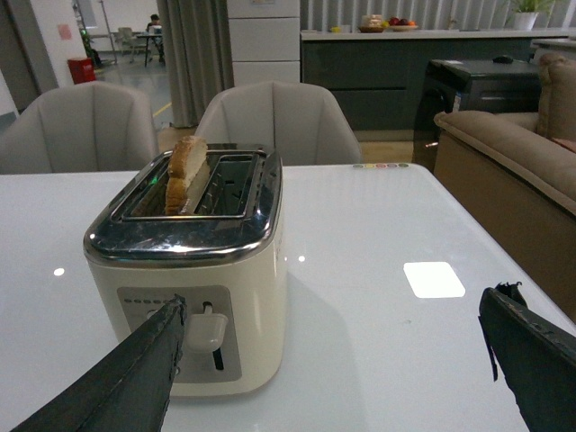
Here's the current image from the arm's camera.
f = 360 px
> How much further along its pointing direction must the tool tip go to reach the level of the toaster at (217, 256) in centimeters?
12.8 centimeters.
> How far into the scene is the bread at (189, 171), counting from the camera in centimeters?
33.5 centimeters.
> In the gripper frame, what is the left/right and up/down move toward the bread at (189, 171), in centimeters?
Left: 10.2 centimeters / down: 5.9 centimeters.
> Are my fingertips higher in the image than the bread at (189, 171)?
No.
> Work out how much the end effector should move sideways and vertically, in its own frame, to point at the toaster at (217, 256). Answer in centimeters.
Left: 5.9 centimeters / down: 7.8 centimeters.
